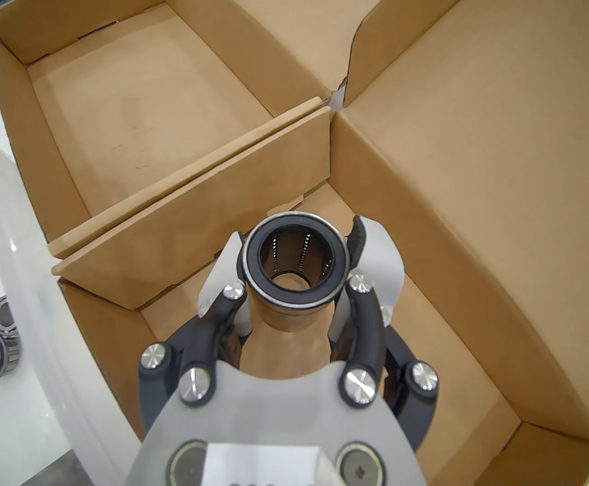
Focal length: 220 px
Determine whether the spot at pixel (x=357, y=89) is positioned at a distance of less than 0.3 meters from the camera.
yes
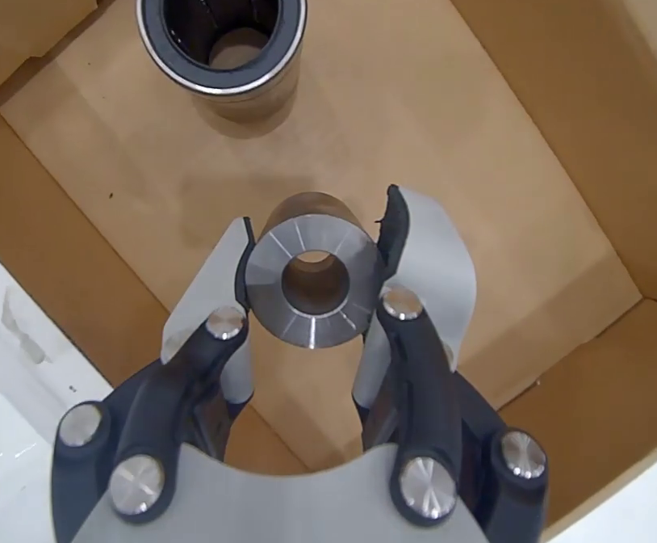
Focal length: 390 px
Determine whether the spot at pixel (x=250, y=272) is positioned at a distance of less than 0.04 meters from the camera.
no
